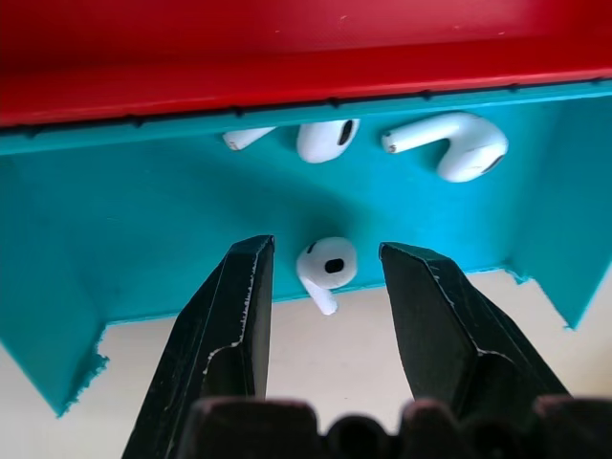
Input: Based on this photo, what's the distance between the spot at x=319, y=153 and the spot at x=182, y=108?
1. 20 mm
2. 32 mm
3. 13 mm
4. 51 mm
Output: 2. 32 mm
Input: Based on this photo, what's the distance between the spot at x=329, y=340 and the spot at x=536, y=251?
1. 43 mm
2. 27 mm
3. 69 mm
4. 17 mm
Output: 3. 69 mm
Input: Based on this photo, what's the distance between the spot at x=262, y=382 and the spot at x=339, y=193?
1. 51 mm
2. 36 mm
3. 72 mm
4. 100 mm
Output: 1. 51 mm
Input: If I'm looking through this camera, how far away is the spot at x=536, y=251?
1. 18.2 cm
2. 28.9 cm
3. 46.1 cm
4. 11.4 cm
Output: 4. 11.4 cm
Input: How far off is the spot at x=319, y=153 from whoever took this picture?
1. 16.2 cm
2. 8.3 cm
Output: 2. 8.3 cm
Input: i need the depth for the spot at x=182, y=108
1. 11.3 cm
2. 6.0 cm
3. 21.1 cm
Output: 2. 6.0 cm
